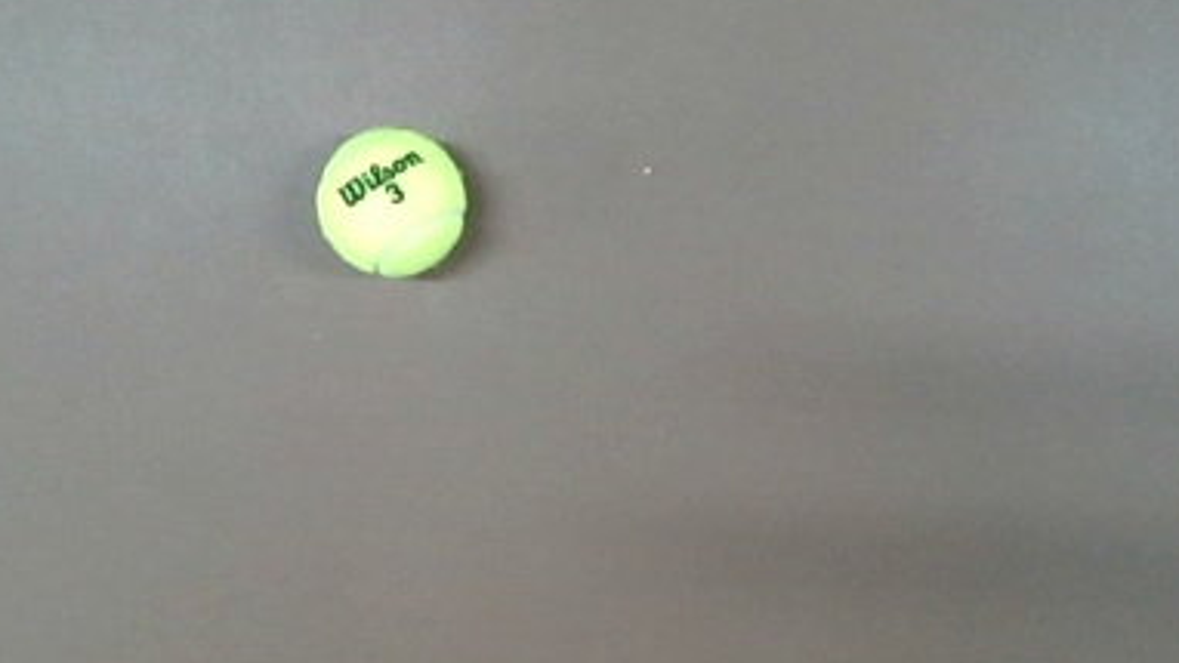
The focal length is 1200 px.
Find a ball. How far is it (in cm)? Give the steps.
Pixel: (390, 189)
Endpoints: (316, 201), (464, 201)
Size in pixels = 464 - 316 = 148 px
Actual size ≈ 6.8 cm
Depth = focal length * actual size / size in pixels = 1200 * 6.8 / 148 = 55.1 cm
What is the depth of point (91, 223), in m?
0.60
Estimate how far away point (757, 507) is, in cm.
61.4
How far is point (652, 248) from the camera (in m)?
0.59
